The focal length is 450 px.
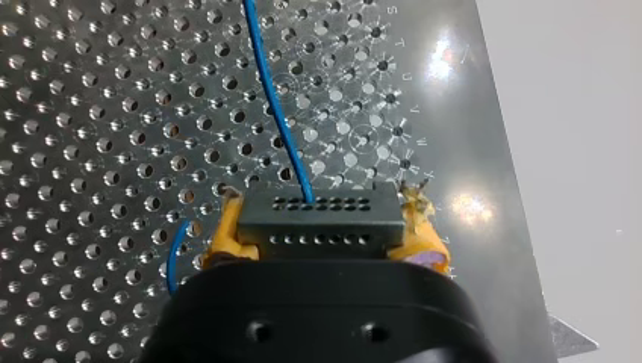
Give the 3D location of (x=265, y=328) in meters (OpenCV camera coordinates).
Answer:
(-0.009, 0.023, 0.074)

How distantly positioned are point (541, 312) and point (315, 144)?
165mm

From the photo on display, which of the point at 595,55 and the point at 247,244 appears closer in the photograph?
the point at 247,244

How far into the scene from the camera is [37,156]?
271 mm

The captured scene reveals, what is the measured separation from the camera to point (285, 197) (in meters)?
0.123

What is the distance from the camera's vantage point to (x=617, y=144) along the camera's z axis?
275 mm

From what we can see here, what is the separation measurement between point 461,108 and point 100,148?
215 millimetres

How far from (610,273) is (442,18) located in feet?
0.607

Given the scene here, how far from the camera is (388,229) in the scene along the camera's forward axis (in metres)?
0.113

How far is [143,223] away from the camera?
0.270 meters

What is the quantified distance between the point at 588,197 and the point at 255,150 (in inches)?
8.00

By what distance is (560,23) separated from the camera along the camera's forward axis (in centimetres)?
27.6

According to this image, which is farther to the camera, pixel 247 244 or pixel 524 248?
pixel 524 248

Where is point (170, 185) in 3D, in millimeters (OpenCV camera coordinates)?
(-89, -1, 270)

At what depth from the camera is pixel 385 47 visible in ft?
0.886

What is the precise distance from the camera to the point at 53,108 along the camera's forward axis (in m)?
0.270
